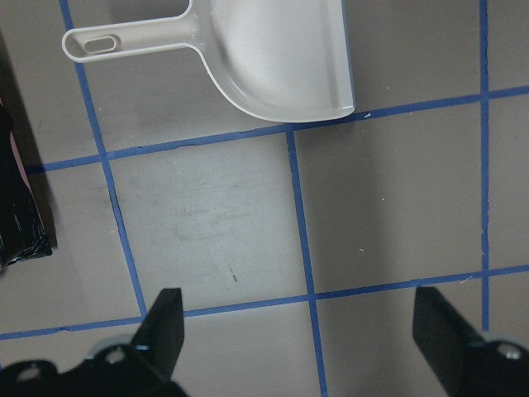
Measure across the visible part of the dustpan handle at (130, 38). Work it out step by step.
Physical size ≈ 13.4 cm
Edges: (66, 53), (197, 23)
Size in the image = √((197 − 66)² + (53 − 23)²) = 134 px
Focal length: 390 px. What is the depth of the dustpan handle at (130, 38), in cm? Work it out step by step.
Depth = focal length × physical size ÷ size in the image = 390 × 13.4 ÷ 134 = 39.0 cm
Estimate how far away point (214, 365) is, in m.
0.572
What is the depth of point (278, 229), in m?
0.516
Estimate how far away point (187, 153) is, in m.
0.492
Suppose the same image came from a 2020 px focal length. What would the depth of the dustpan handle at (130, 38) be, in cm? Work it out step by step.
Depth = focal length × physical size ÷ size in the image = 2020 × 13.4 ÷ 134 = 202.0 cm
